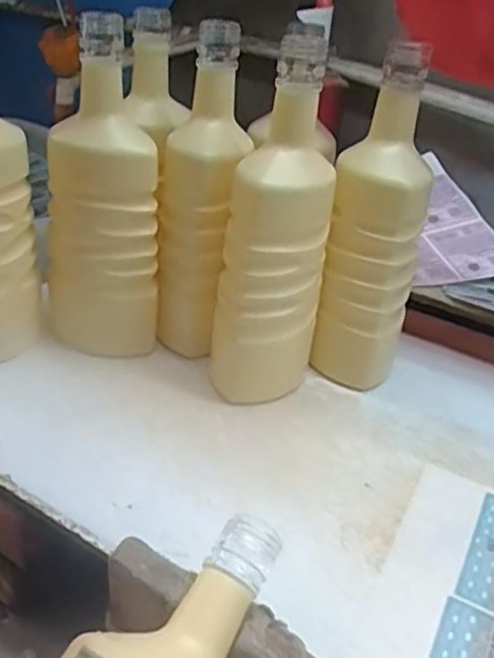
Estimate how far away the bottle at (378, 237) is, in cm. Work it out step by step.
Edge pixels: (402, 41), (354, 389)
Actual size ≈ 26.4 cm
Apparent size = √((402 - 354)² + (389 - 41)²) = 351 px
Focal length ≈ 660 px
Distance = focal length × actual size / apparent size = 660 × 26.4 / 351 = 49.6 cm
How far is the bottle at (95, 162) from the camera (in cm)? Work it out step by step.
Edge pixels: (102, 10), (102, 355)
Actual size ≈ 27.1 cm
Apparent size = 355 - 10 = 345 px
Distance = focal length × actual size / apparent size = 660 × 27.1 / 345 = 51.8 cm
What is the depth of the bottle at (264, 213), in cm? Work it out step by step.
Edge pixels: (306, 25), (252, 404)
Actual size ≈ 27.2 cm
Apparent size = √((306 - 252)² + (404 - 25)²) = 383 px
Distance = focal length × actual size / apparent size = 660 × 27.2 / 383 = 46.9 cm
